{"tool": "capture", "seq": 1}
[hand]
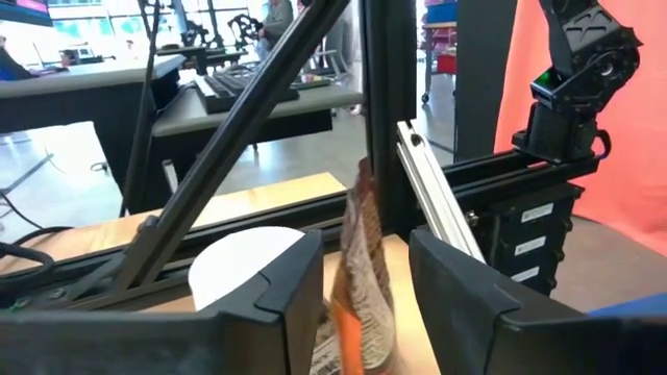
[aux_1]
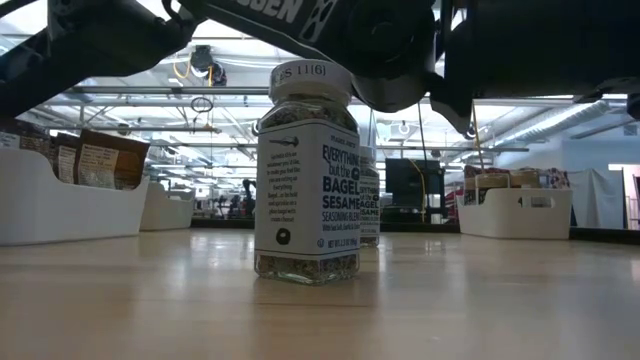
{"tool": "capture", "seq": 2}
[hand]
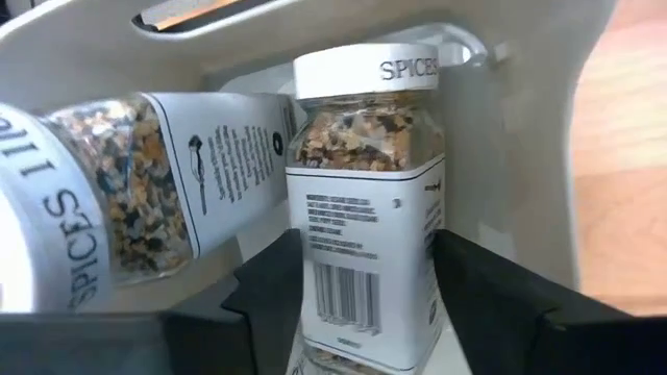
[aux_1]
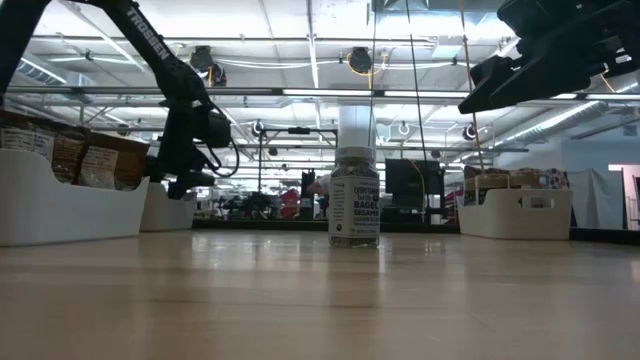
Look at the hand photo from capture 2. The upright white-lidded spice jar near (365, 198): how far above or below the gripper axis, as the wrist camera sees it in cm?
up 2.2 cm
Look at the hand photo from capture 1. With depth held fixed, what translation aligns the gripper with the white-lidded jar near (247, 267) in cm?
left 4.1 cm, then down 1.0 cm
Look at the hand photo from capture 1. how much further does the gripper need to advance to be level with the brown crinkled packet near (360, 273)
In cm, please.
1.1 cm
